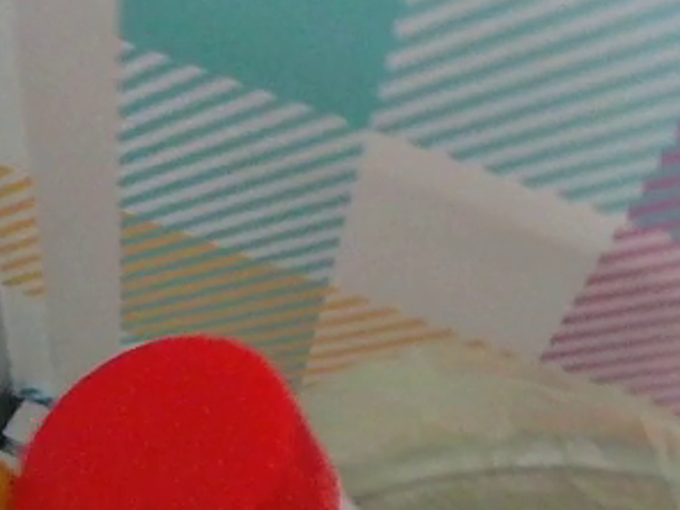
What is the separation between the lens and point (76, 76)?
0.315 meters

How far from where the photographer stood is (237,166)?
1.060 ft

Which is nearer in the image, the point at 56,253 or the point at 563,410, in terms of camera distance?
the point at 563,410

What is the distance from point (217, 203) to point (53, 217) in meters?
0.082

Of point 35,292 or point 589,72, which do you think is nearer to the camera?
point 589,72

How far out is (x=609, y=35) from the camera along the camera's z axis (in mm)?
235

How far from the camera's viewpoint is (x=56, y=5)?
29.2 centimetres

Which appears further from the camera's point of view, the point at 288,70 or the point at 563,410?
the point at 288,70

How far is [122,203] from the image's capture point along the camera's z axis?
0.359 meters

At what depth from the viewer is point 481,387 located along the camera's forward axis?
19.7 cm

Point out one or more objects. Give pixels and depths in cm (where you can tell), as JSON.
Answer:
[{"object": "red screw cap", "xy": [173, 499]}, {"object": "tall round translucent pale-green bin", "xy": [669, 478], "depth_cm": 18.9}]

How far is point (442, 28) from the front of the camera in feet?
0.826

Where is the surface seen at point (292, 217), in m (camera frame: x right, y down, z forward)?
(-0.017, -0.014, 0.333)

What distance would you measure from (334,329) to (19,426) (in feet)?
0.675

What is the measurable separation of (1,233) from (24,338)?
80mm

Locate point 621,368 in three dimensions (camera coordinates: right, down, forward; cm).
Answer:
(10.7, 4.3, 33.8)

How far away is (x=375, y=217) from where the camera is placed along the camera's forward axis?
31.9cm

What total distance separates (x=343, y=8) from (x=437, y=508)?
14.4cm
